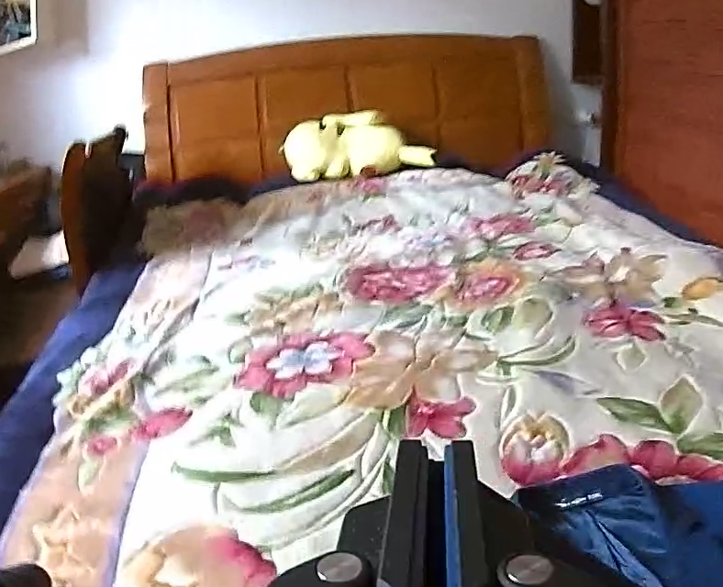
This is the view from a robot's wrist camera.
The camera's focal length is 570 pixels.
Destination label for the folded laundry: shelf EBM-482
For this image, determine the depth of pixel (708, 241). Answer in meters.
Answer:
about 1.13 meters
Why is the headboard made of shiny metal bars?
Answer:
It isn't; it's brown wood panels.
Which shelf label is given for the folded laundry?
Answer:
The folded laundry should go to shelf EBM-482.
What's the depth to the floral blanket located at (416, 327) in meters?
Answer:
about 0.88 meters
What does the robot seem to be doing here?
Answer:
It seems to be handling or about to pick up the dark blue cloth on the bed.
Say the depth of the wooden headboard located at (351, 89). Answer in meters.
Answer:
about 1.78 meters
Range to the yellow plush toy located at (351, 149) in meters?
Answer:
about 1.67 meters
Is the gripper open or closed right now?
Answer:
The gripper looks closed, or very nearly so.
